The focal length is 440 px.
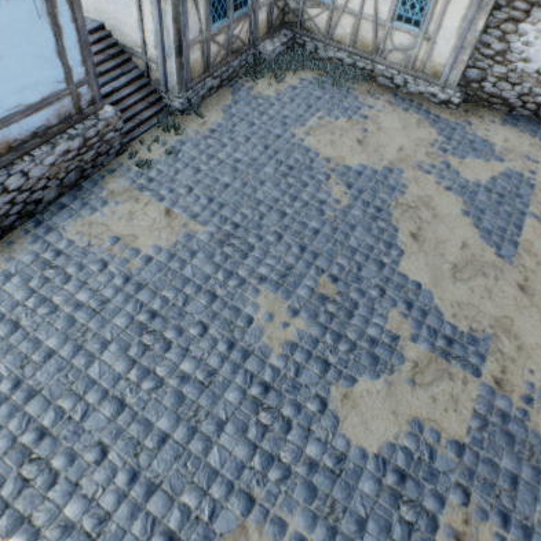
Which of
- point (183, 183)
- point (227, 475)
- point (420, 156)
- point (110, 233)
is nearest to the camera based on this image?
point (227, 475)

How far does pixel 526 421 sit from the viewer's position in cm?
635

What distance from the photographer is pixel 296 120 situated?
9.98 metres

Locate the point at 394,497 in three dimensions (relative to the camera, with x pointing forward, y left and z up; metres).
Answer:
(5.66, -1.51, -2.70)

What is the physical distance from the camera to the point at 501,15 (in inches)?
366

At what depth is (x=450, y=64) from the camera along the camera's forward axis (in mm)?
10205

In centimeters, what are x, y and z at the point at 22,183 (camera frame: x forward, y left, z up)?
(705, 400, 143)

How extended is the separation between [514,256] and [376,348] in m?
3.51

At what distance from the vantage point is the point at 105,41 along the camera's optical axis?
902 centimetres

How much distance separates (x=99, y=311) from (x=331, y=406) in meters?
3.62

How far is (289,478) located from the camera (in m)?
5.68

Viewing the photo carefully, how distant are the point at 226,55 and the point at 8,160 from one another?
5746mm

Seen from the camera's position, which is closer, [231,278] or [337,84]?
[231,278]

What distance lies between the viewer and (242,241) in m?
7.74

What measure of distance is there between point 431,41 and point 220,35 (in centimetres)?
508

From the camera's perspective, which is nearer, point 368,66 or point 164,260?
point 164,260

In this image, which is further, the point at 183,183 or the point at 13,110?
the point at 183,183

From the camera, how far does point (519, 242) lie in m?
8.33

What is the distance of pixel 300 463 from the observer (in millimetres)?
5782

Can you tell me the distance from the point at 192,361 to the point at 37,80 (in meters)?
4.90

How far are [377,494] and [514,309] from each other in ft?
12.8

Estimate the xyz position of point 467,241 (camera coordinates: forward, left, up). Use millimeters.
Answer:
(8234, -3712, 581)

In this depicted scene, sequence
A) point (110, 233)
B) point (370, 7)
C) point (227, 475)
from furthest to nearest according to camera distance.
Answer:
point (370, 7)
point (110, 233)
point (227, 475)
